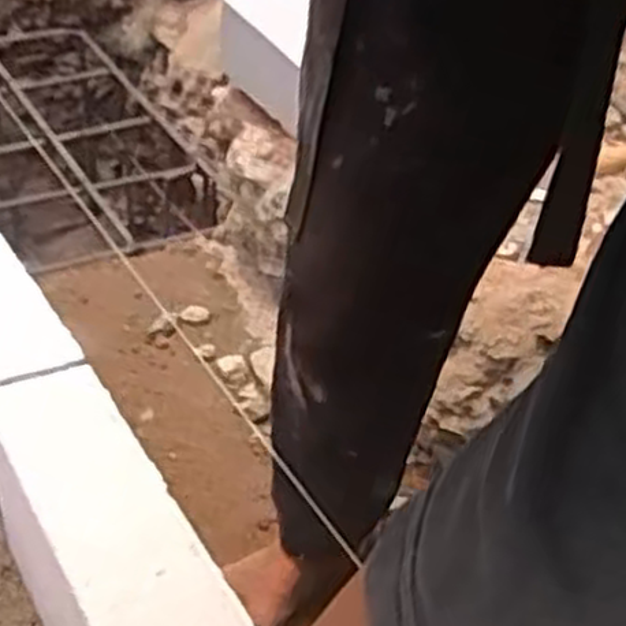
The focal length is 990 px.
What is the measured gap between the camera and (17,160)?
88.62 inches

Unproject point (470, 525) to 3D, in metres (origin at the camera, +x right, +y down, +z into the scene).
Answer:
(0.043, 0.058, 0.263)

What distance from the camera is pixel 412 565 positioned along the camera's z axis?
0.272 meters

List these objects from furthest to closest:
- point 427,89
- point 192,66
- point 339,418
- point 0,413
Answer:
point 192,66 > point 0,413 > point 339,418 > point 427,89

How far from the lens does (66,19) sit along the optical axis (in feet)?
6.929

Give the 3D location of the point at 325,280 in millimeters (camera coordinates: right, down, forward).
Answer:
(8, -18, 636)

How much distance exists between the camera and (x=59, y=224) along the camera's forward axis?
2257 millimetres

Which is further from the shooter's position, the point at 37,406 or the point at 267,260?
the point at 267,260

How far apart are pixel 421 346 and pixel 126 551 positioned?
25.2 centimetres

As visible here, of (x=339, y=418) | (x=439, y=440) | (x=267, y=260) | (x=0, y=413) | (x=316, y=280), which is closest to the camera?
(x=316, y=280)

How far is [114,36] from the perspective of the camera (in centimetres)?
214.3

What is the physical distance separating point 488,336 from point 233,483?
0.307 metres

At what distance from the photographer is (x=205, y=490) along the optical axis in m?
1.040

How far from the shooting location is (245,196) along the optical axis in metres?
1.303

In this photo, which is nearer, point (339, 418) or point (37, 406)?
point (339, 418)

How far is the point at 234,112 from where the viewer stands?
134.7cm

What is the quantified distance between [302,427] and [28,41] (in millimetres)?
1633

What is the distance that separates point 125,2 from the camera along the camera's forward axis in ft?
6.988

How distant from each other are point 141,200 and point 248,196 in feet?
3.178

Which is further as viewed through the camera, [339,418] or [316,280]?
[339,418]

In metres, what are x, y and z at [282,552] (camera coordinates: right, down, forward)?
(-0.029, 0.224, 0.901)

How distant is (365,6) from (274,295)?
2.497ft

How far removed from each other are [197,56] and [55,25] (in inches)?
13.06
